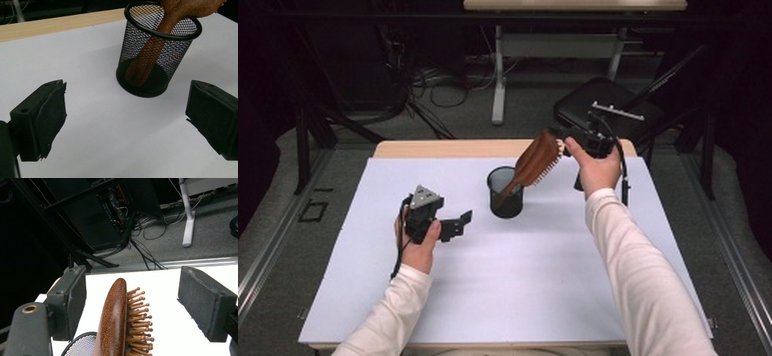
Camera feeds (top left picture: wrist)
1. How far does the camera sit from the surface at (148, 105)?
8.8in
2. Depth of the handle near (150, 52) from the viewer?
7.1in
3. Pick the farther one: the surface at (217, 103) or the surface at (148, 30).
The surface at (148, 30)
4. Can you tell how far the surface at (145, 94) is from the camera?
9.0in
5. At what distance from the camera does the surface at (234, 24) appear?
17.8in
